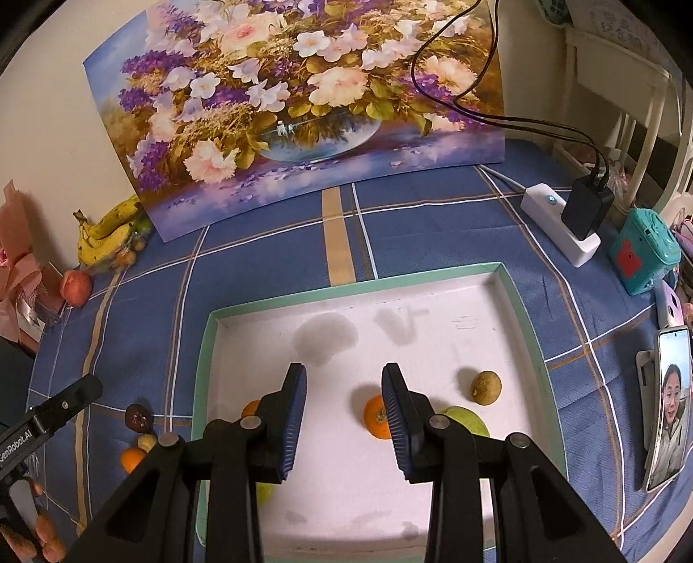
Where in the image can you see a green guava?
(467, 420)

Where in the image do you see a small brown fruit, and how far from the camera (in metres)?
(485,387), 0.173 metres

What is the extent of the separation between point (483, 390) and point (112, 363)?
45.4cm

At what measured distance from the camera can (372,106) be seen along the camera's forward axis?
1.010 ft

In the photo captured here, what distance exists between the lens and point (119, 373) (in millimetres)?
265

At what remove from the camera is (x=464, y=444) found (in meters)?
0.061

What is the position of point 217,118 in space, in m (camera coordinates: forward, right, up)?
(0.293, -0.171, 0.224)

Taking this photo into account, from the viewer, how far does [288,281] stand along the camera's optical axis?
0.288 meters

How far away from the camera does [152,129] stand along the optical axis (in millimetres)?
278

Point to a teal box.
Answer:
(643, 257)

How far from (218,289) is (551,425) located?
36.6 cm

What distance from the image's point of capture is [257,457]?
0.207ft

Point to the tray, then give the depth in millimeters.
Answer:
(354, 289), 245 millimeters

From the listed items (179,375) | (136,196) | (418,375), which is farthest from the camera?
(136,196)

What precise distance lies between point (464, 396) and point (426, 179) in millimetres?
287

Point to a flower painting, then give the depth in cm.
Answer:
(297, 91), 28.7 cm

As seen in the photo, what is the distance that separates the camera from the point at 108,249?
35.9 centimetres

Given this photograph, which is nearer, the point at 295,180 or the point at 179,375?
the point at 179,375

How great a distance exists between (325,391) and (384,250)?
0.154 meters

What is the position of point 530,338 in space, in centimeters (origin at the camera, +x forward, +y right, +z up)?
(18.6, 15.2, -4.4)

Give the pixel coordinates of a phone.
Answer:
(667, 404)

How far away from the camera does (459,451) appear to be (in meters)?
0.058

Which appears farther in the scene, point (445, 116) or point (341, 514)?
point (445, 116)
